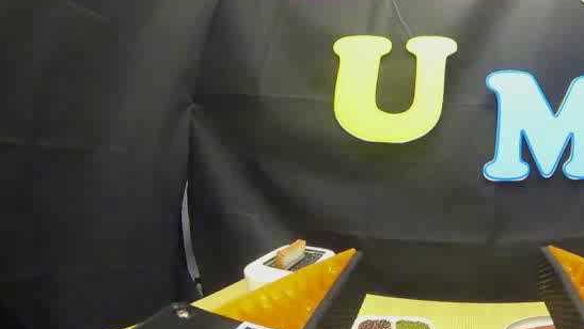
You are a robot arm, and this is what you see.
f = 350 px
In camera coordinates, the point at (574, 38) has a depth of 0.619 metres.
The depth of the point at (428, 299) is 0.762 metres.
The 3D distance between the point at (428, 299) and the point at (237, 119) comes to 0.733 metres.
Between the point at (200, 239) and the point at (529, 128), the object deeper in the scene is the point at (200, 239).
Of the point at (237, 119) and the point at (500, 40), the one with the larger depth is the point at (237, 119).
The z-distance from the camera to the point at (408, 225) is 0.788 metres.
The real-world distance between the point at (529, 128) and the point at (200, 239) is approximately 0.991 metres.
